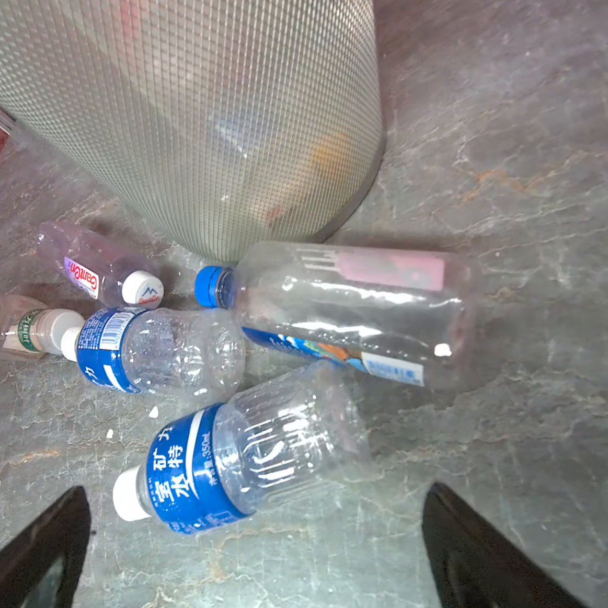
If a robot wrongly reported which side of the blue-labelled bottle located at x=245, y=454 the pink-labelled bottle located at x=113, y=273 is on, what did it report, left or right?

right

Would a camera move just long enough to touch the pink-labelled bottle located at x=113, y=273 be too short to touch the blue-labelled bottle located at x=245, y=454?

no

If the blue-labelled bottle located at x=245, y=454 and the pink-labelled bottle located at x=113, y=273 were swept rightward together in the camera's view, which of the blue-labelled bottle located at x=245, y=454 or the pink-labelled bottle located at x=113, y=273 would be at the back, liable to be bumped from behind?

the pink-labelled bottle

